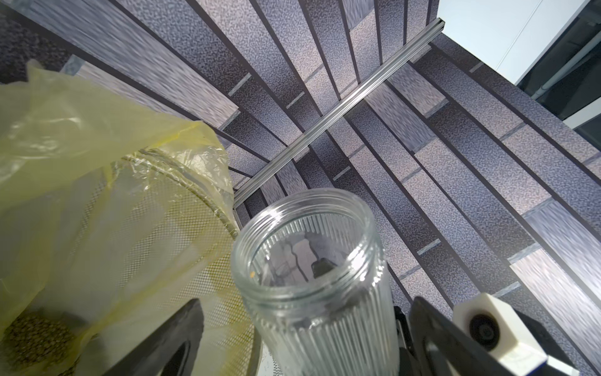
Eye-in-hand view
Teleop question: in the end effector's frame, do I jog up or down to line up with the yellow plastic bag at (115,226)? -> down
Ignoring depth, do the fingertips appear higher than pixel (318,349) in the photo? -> yes
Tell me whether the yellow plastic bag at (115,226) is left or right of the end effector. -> left
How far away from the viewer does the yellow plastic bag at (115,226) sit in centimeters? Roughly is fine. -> 23
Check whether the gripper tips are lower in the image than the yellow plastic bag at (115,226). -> yes
